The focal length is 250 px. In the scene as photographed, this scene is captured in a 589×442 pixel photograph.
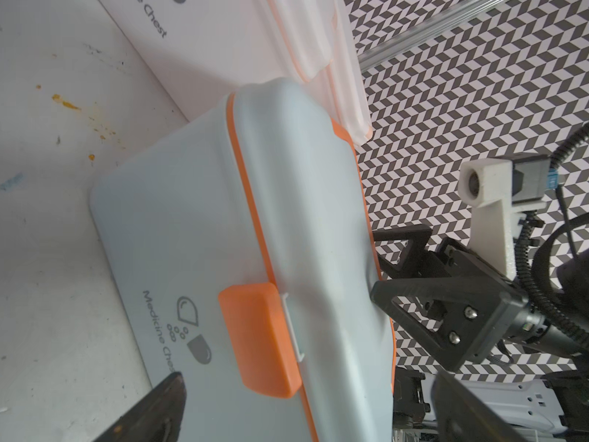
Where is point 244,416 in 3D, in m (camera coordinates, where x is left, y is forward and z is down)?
(0.031, 0.146, 0.113)

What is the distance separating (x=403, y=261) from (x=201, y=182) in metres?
0.22

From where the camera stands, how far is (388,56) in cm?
73.4

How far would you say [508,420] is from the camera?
14.10 inches

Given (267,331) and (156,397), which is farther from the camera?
(267,331)

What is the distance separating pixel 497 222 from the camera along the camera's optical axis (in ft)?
0.60

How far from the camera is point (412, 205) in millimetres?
722

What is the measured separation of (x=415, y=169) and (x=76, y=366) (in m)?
0.78

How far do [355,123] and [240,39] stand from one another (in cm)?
18.9

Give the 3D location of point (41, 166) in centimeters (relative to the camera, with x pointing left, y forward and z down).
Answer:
(15.5, 15.3, -3.1)

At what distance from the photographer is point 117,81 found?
213 millimetres

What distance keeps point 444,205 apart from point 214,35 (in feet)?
2.24

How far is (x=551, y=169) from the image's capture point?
0.18 meters

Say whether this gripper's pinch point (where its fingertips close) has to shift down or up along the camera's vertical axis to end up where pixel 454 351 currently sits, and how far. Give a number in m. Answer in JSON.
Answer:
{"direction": "down", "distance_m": 0.027}

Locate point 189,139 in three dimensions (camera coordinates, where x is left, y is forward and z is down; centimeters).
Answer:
(5.2, 12.5, -3.7)

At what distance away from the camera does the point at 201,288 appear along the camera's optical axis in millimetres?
140

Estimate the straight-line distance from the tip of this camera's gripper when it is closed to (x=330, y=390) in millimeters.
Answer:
43

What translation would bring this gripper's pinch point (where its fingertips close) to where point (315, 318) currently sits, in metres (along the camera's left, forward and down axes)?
(-0.010, 0.026, -0.011)

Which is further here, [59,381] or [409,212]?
[409,212]

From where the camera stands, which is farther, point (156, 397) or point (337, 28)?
point (337, 28)

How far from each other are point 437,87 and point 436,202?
29.0 cm

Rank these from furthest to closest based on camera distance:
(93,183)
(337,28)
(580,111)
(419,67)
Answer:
(419,67)
(580,111)
(337,28)
(93,183)

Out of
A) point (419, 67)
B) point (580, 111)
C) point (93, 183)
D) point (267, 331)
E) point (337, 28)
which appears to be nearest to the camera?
point (267, 331)

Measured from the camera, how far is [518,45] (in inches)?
23.89

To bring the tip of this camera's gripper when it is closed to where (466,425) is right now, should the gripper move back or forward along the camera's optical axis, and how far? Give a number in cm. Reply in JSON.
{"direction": "back", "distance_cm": 2.6}

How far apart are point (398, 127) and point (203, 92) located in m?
0.64

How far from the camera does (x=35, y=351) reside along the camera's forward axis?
0.13 metres
